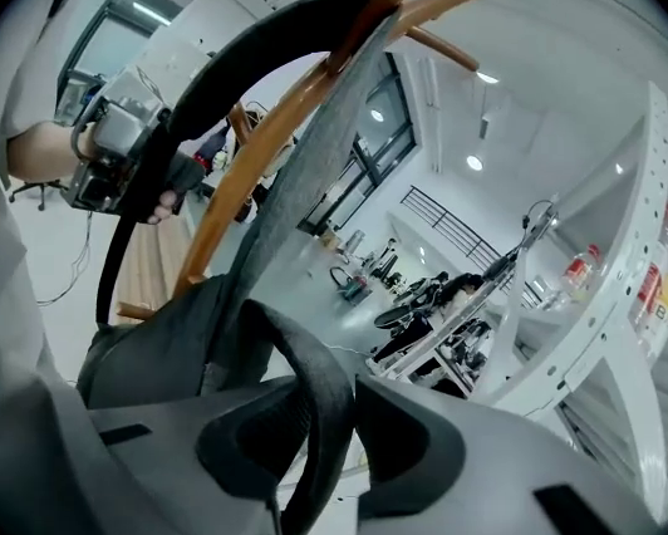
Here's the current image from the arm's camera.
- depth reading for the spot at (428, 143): 4.70 meters
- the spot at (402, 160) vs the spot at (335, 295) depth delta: 2.19 meters
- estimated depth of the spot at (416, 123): 4.24 meters
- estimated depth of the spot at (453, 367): 1.54 meters
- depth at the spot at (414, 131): 4.59 meters
